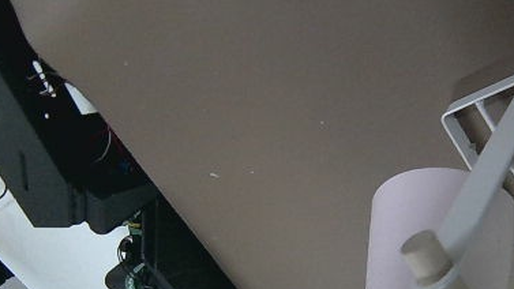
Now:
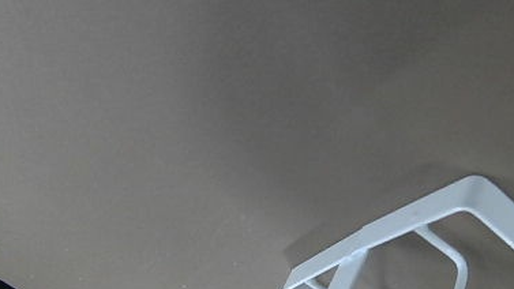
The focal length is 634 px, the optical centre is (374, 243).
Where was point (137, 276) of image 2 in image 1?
[278, 109]
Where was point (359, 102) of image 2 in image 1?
out of view
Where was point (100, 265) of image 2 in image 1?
[244, 94]
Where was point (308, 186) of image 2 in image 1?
out of view
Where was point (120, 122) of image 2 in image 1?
out of view
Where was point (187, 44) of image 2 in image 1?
out of view
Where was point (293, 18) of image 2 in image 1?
out of view
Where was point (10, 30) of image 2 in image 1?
out of view
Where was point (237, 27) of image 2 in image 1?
out of view
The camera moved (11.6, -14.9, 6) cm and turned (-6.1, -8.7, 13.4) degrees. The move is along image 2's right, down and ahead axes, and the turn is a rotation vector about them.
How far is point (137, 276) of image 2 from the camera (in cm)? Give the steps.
In image 1: (278, 109)
Lens distortion: small
Without the rotation = (278, 109) rotated by (6.1, 8.7, -13.4) degrees = (336, 55)
Shift in y = 55 − 276 = -221 px
Pixels from centre = 55 − 243 = -188 px
Depth = (focal length × move down − pixels from centre × move ahead) ÷ shift = (634 × (-14.9) − (-188) × 6) ÷ (-221) = (-9446.6 − (-1128)) ÷ (-221) = -8318.6 ÷ (-221) = 37.6 cm
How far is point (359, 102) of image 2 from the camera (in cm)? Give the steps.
In image 1: out of view, so can't triangulate
Estimated depth ≈ 19.4 cm
